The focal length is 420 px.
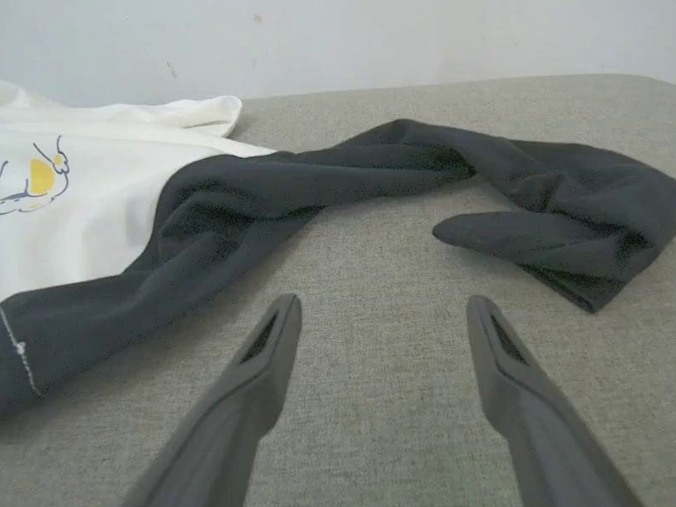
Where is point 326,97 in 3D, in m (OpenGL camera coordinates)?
(-0.010, 0.139, -0.373)

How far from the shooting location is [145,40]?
0.53 meters

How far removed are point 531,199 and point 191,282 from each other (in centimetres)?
16.3

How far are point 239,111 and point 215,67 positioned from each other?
269 millimetres

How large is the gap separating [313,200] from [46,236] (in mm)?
144

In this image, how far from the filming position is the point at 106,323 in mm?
159

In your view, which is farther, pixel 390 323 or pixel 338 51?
pixel 338 51

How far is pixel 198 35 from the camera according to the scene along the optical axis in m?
0.53

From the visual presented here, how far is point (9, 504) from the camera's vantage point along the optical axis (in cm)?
14.6

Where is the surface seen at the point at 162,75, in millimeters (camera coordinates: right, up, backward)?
(-226, 230, -560)

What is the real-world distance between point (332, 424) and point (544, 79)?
0.39 meters

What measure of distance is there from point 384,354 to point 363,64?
0.47m

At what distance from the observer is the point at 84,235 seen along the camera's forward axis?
215mm

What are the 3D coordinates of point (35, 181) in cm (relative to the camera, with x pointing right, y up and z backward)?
(-19.0, 4.6, -27.9)

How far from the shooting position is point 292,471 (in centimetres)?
13.9

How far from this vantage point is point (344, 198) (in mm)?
218

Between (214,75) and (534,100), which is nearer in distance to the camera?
(534,100)

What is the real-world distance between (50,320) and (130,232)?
0.06m

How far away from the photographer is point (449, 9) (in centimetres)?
48.2

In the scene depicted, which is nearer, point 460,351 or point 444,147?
point 460,351

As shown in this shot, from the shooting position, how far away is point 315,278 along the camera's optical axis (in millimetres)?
193

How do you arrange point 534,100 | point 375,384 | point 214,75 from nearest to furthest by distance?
point 375,384, point 534,100, point 214,75

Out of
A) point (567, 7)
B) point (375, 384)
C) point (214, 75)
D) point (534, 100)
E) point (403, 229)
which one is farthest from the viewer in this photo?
point (214, 75)
